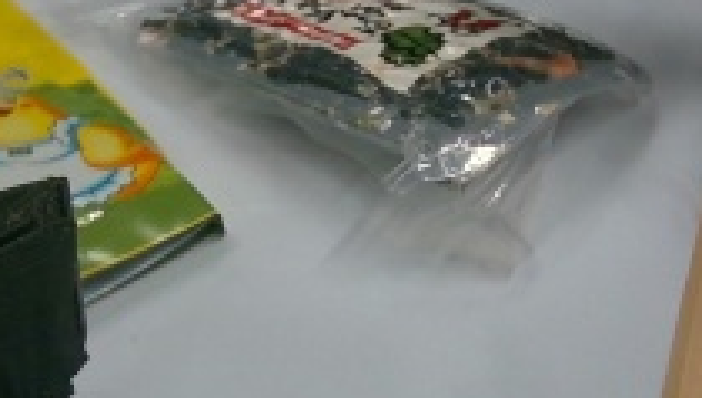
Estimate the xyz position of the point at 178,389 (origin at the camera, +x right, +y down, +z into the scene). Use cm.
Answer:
(-4.7, 5.2, 19.8)

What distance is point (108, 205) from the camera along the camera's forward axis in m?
0.22

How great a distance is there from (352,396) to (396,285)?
1.82 inches

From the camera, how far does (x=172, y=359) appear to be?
206mm

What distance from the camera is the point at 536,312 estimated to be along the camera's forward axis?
0.778ft

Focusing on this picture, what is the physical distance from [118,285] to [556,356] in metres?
0.14

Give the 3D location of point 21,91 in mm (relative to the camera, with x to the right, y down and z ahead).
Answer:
(-122, -40, 268)

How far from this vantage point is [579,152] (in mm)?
314

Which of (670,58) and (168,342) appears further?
(670,58)

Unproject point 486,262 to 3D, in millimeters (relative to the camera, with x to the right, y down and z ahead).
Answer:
(47, 22, 252)

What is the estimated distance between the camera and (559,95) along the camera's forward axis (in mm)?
287

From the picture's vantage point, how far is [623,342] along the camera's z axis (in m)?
0.23

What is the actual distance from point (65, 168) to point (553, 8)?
30.9cm

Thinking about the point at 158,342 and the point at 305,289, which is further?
the point at 305,289

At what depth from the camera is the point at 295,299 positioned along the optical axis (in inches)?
9.01

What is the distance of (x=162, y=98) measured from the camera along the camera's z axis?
0.31 meters

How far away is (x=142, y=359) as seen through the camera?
0.20 m

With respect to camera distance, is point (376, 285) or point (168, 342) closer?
point (168, 342)

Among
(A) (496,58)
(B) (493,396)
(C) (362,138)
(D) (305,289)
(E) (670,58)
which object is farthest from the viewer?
(E) (670,58)

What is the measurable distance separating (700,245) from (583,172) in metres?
0.06

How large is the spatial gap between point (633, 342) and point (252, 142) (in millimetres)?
159

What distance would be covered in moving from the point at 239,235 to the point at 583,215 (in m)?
0.13

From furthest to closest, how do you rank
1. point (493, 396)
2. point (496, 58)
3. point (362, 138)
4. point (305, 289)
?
point (496, 58), point (362, 138), point (305, 289), point (493, 396)
